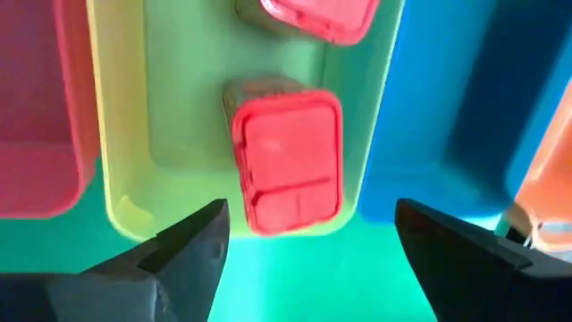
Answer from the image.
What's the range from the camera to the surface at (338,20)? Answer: Looks like 4.1 inches.
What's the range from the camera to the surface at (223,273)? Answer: Looks like 9.5 inches.
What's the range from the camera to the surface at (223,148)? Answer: Looks like 7.8 inches.
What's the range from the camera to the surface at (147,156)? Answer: Looks like 7.3 inches.
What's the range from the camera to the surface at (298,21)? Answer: Looks like 3.9 inches.
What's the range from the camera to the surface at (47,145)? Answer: Looks like 6.6 inches.
